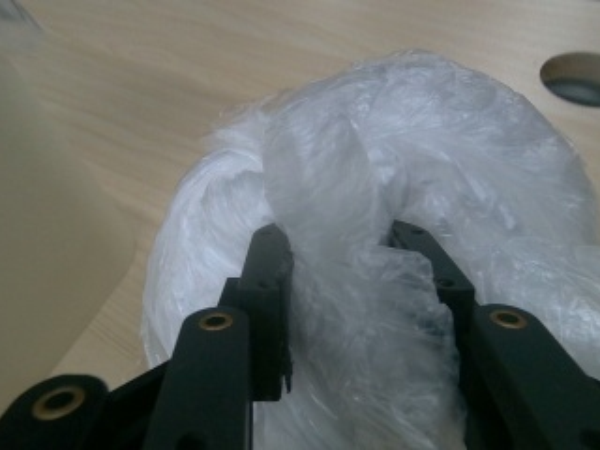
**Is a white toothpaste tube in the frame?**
No

**When you look at this picture and think about how far things are from the camera, which would you say is nearer, the surface at <179, 169> or the surface at <156, 44>?**
surface at <179, 169>

**Tell me if the surface at <240, 145> is nearer to the camera than 0.069 meters.**
No

**I'd like the distance from the camera to the crumpled plastic bag located at <428, 169>. In metres, please. Number only.**
0.118

